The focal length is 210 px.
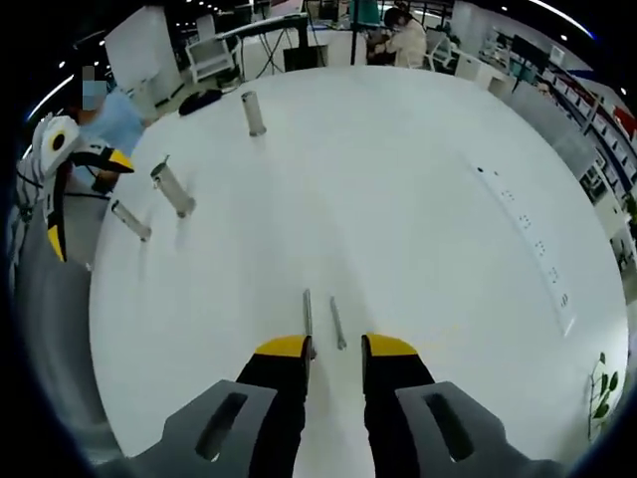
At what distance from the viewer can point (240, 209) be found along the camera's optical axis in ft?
0.630

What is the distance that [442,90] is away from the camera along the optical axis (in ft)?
1.269

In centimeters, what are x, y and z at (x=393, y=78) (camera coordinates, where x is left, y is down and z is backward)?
(-16.4, -41.9, -39.6)

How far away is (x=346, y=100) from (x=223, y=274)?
336 mm

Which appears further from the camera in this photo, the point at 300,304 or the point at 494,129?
the point at 494,129

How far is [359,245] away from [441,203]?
0.340 ft

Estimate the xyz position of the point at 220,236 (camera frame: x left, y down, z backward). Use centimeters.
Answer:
(10.1, -0.6, -17.8)

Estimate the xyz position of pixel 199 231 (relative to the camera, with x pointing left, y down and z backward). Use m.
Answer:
(0.129, -0.011, -0.181)

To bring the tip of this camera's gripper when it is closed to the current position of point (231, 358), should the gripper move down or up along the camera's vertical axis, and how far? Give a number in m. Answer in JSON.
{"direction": "down", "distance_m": 0.025}

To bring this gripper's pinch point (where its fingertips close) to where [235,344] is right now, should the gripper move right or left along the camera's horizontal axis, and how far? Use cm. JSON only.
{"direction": "left", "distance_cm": 7.5}

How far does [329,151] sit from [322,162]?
2.2cm

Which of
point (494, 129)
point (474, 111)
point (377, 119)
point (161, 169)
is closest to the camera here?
point (161, 169)

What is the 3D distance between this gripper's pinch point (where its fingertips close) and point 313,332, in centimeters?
2.1

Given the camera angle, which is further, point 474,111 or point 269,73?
point 269,73

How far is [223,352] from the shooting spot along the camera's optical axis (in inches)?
5.12

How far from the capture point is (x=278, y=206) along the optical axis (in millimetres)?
193

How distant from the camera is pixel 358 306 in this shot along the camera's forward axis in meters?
0.149

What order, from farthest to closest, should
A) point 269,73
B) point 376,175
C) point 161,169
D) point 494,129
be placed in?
1. point 269,73
2. point 494,129
3. point 376,175
4. point 161,169

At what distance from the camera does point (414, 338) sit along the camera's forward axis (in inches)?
5.33

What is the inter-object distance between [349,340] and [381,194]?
0.136 metres

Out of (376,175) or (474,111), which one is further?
(474,111)

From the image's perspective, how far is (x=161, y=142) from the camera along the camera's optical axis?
0.931 ft

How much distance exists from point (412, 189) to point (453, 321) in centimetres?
13.5

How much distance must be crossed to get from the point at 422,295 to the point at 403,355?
0.262 feet

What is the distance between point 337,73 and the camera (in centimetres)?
39.9

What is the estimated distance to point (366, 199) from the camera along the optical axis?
0.196m

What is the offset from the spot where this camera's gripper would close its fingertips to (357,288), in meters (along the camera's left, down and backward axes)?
(-0.018, -0.027, -0.030)
